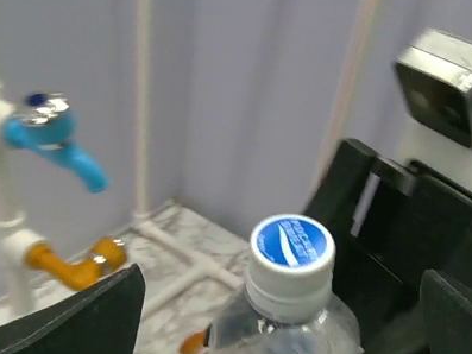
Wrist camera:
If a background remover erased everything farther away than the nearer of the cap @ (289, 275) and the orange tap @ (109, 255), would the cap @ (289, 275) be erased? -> no
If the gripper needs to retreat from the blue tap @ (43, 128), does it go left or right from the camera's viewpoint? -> right
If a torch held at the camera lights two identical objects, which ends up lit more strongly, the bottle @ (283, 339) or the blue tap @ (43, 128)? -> the bottle
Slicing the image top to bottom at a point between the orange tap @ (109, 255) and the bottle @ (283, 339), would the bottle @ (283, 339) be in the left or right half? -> right
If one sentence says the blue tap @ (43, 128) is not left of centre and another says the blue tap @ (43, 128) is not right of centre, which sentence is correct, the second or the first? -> the second
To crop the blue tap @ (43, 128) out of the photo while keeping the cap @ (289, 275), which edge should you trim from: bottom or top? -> top
